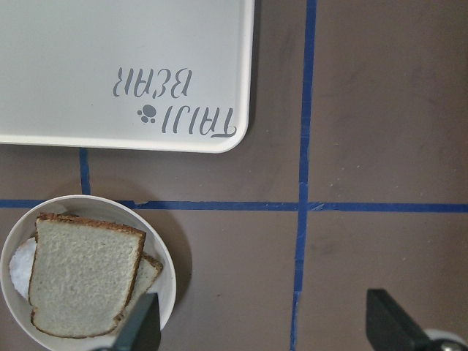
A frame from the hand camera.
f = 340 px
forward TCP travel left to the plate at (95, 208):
21.3 cm
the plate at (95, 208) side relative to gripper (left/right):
Left
